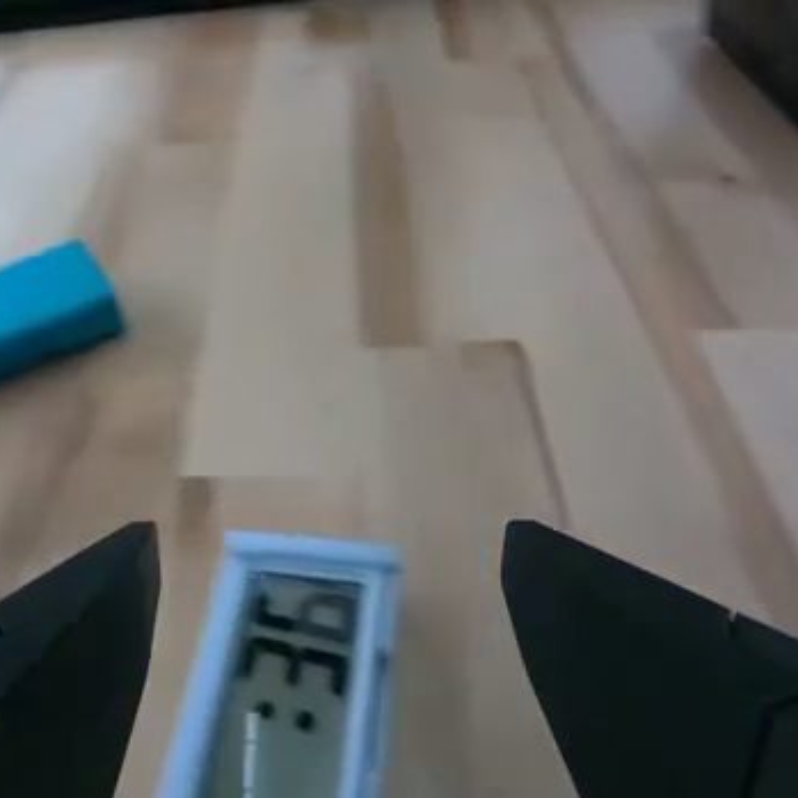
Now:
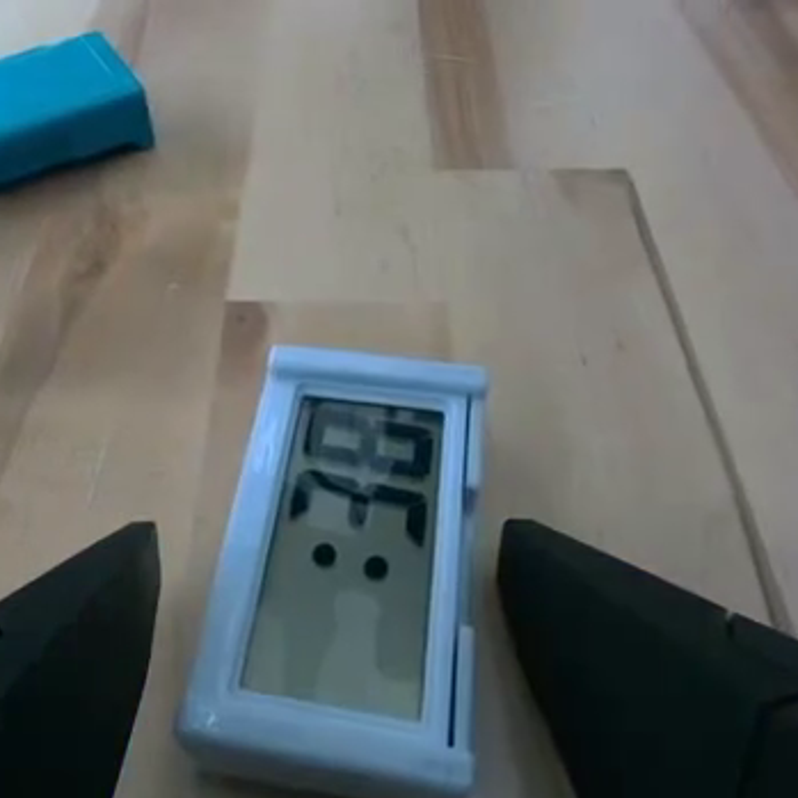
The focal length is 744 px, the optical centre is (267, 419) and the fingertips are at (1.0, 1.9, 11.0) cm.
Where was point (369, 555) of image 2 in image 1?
[300, 710]
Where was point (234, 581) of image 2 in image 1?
[191, 732]
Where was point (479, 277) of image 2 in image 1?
[396, 448]
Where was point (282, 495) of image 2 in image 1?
[232, 659]
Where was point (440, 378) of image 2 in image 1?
[362, 556]
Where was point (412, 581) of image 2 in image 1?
[334, 732]
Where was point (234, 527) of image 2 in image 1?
[191, 688]
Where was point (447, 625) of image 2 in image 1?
[355, 772]
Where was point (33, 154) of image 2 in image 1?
[25, 352]
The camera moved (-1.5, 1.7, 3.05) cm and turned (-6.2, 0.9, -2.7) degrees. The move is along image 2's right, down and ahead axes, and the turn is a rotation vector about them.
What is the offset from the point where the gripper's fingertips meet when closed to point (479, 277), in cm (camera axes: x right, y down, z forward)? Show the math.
Match in image 1: (396, 448)
Lens distortion: small
With the camera's turn undone = (396, 448) rotated by (6.2, -0.9, 2.7) degrees = (385, 373)
Disparity in y = 373 - 277 = 96 px
Pixels from centre = 373 - 419 = -46 px
Depth = (focal length × move down - pixels from centre × move ahead) / disparity = (744 × 1.7 - (-46) × 3.05) / 96 = (1264.8 - (-140.3)) / 96 = 1405.1 / 96 = 14.6 cm
Right of the camera = (x - centre x) × depth / focal length = (479 - 267) × 14.6 / 744 = 4.2 cm
Down from the camera = (y - centre y) × depth / focal length = (277 - 419) × 14.6 / 744 = -2.8 cm
Offset = (right, down, depth) - fingertips = (4.2, -2.8, 14.6) - (1.0, 1.9, 11.0) = (3.2, -4.7, 3.6) cm
Between the fingers? no
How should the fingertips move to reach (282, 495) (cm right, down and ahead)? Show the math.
Match in image 1: (232, 659)
Lens distortion: small
With the camera's turn undone = (232, 659) rotated by (6.2, -0.9, 2.7) degrees = (212, 571)
Disparity in y = 571 - 495 = 76 px
Pixels from centre = 571 - 419 = 152 px
Depth = (focal length × move down - pixels from centre × move ahead) / disparity = (744 × 1.7 - 152 × 3.05) / 76 = (1264.8 - 463.6) / 76 = 801.2 / 76 = 10.5 cm
Right of the camera = (x - centre x) × depth / focal length = (282 - 267) × 10.5 / 744 = 0.2 cm
Down from the camera = (y - centre y) × depth / focal length = (495 - 419) × 10.5 / 744 = 1.1 cm
Offset = (right, down, depth) - fingertips = (0.2, 1.1, 10.5) - (1.0, 1.9, 11.0) = (-0.8, -0.8, -0.5) cm
Between the fingers? yes
